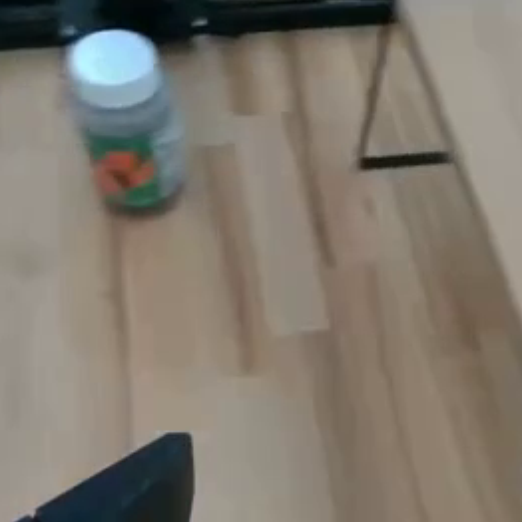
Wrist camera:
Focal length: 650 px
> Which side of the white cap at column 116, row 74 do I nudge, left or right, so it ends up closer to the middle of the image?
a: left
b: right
a
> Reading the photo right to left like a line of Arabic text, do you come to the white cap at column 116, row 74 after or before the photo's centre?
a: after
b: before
a
